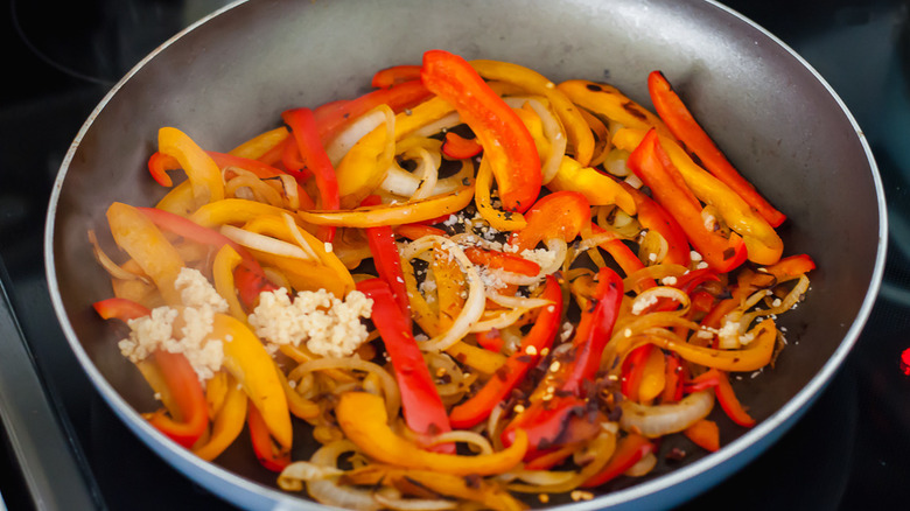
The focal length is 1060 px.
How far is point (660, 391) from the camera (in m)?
0.36
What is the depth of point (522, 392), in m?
0.36
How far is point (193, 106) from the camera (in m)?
0.44
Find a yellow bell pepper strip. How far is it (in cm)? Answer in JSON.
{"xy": [407, 453], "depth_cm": 33.5}
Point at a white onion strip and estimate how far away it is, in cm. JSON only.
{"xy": [473, 292], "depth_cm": 38.0}
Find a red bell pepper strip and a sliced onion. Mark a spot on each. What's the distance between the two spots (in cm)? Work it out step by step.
Red bell pepper strip: pixel (407, 364), depth ~ 35.8 cm
Sliced onion: pixel (354, 366), depth ~ 35.8 cm
Difference in the image plane ~ 1.8 cm
Depth difference = 35.8 - 35.8 = 0.0 cm
Distance = sqrt(difference in the image plane**2 + depth difference**2) = sqrt(1.8**2 + 0.0**2) = 1.8 cm
